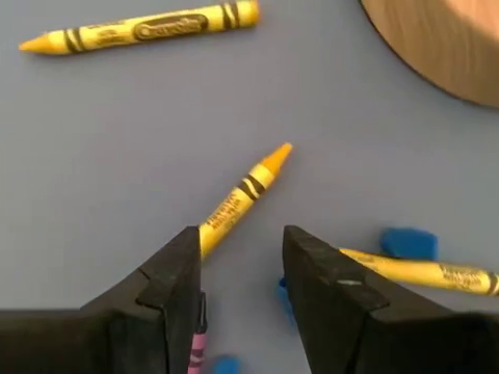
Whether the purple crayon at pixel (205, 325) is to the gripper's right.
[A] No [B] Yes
A
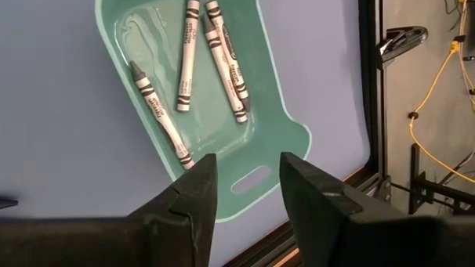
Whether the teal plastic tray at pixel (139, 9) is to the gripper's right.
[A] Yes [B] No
B
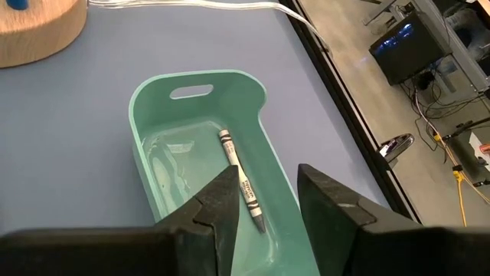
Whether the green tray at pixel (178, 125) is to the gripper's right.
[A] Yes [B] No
B
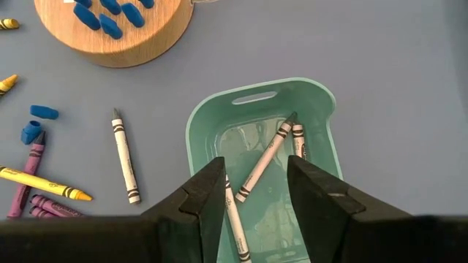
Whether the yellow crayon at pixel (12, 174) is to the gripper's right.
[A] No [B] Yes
A
